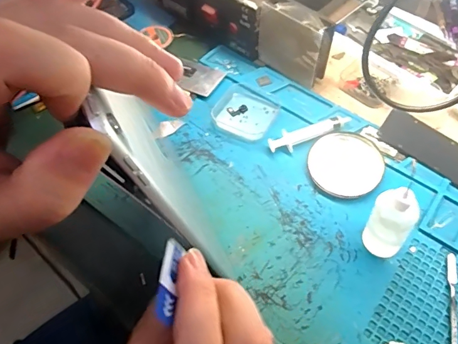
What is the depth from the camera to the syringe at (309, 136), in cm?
46.2
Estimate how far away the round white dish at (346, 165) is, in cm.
44.2
